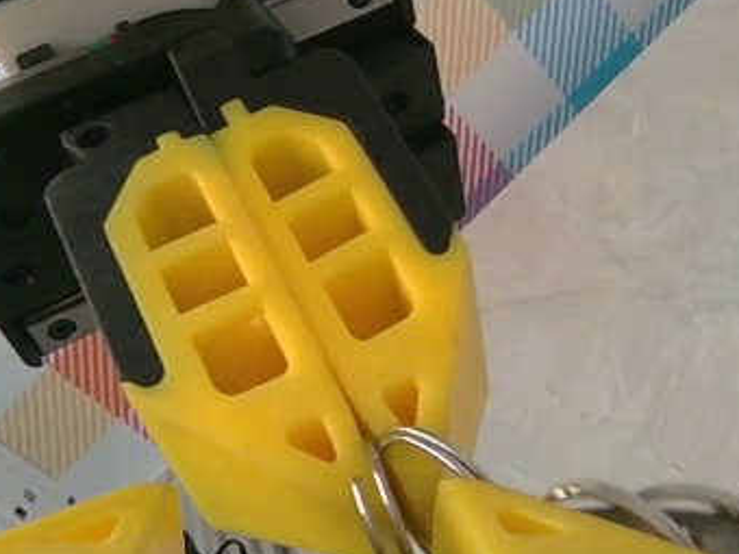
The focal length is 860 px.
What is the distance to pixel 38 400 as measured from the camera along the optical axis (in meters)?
0.784

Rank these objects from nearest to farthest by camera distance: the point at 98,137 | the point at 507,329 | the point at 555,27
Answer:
the point at 98,137 → the point at 507,329 → the point at 555,27

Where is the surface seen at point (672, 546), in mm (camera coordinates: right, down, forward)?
(26, 23, 78)

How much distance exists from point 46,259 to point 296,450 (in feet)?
0.240

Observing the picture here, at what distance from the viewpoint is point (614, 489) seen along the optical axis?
0.180m

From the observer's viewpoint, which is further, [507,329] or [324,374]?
[507,329]

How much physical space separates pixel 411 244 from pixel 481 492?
0.040 metres

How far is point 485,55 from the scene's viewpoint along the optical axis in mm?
791

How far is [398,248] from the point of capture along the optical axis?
0.117m

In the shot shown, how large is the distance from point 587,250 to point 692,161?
0.312 feet

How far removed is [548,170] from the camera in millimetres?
738

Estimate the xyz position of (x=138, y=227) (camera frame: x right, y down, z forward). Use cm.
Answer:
(-3.2, -0.7, 11.7)

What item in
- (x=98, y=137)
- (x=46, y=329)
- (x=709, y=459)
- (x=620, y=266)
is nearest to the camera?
(x=98, y=137)

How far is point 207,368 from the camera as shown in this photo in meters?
0.112

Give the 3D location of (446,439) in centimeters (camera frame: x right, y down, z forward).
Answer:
(0.9, 1.9, 10.6)

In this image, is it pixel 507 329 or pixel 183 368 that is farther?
pixel 507 329

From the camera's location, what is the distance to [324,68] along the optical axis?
0.434ft

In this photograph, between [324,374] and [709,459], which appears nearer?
[324,374]

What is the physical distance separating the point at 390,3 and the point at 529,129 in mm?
690

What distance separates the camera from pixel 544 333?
60.6 cm

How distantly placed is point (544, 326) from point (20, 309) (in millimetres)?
491

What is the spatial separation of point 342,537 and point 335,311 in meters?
0.028

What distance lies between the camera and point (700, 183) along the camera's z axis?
0.598 meters
